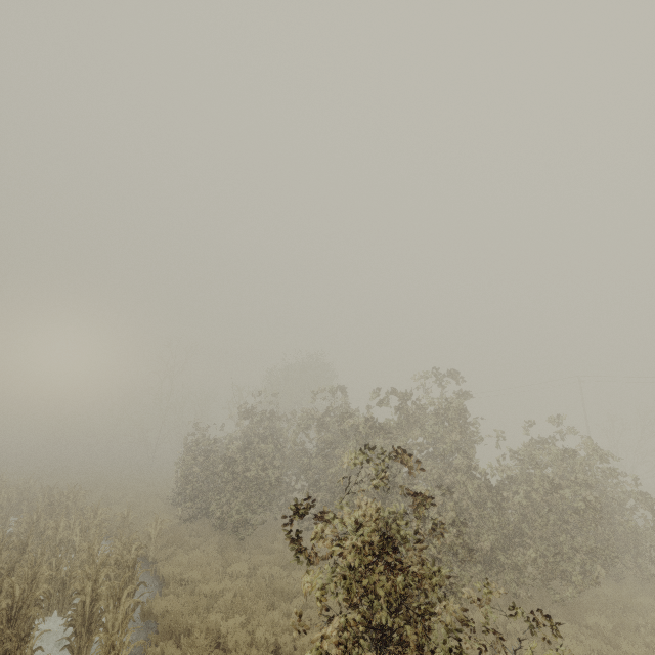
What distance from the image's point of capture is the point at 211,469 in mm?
17016

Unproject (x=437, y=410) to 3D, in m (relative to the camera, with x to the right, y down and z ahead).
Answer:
(4.30, 3.26, 12.80)

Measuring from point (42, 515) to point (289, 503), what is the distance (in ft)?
33.1

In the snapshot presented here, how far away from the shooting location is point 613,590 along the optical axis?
35.0ft

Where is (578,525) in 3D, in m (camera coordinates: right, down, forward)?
(8.47, 6.68, 11.04)

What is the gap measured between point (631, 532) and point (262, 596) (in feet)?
42.3

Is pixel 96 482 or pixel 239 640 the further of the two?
pixel 96 482

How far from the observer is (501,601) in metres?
9.99

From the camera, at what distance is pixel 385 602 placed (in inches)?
161

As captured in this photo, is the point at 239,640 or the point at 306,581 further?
the point at 239,640

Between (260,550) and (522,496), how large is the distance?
10.1 meters

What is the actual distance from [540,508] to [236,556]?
10596 mm

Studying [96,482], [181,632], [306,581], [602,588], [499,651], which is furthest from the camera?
[96,482]

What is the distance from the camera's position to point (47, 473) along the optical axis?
1116 inches

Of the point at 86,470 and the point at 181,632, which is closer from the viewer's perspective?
the point at 181,632

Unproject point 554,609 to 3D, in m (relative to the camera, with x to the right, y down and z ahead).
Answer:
(6.87, 8.54, 9.92)

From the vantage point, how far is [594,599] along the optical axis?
9875 millimetres

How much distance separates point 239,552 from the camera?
12867 millimetres

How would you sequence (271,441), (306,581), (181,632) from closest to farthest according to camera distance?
(306,581) → (181,632) → (271,441)

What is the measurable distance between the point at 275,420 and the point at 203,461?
15.4 ft

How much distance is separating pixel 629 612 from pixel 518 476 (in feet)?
14.0
